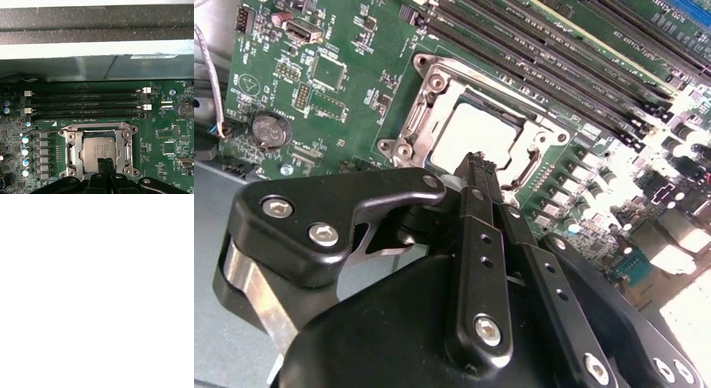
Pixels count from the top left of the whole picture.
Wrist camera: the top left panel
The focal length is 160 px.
Give the 3D distance separating the cpu cover @ 127,149 and the spot at 141,155. In cm, please. Digits only.
2.3

Give the 3D distance separating the round coin battery @ 185,109 and the spot at 163,122. In cm, please. Digits only.
3.2

Give the 3D distance separating the spot at 53,145 and the spot at 144,118. In cm, please. Digits only.
12.3

Give the 3D distance separating the spot at 181,180 and the spot at 77,96. In cm, please. Digits only.
17.7

is the round coin battery @ 185,109 closer than 13 cm to the camera
Return a boolean.
false

Depth estimate for the cpu cover @ 127,149, please. In cm, please. Digits only.
20.1

Distance of the spot at 77,96 from the lens (cm)? Digits only.
20.7

